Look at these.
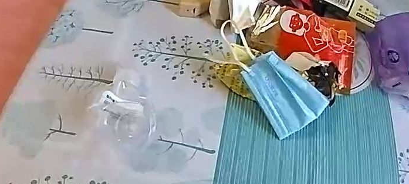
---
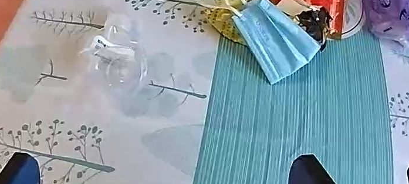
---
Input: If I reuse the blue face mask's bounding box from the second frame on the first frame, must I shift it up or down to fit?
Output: down
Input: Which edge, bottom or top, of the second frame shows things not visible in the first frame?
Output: bottom
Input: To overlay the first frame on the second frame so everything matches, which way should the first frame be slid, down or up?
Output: up
